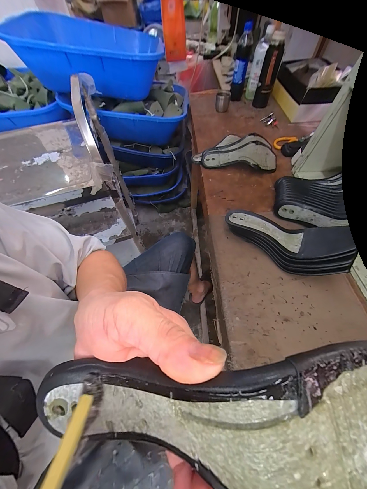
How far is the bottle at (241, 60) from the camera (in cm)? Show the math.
Opposite edges: (249, 20), (233, 101)
True size ≈ 34.8 cm
Size in the image = √((249 − 233)² + (101 − 20)²) = 83 px
Focal length ≈ 170 px
Depth = focal length × true size ÷ size in the image = 170 × 34.8 ÷ 83 = 71.3 cm
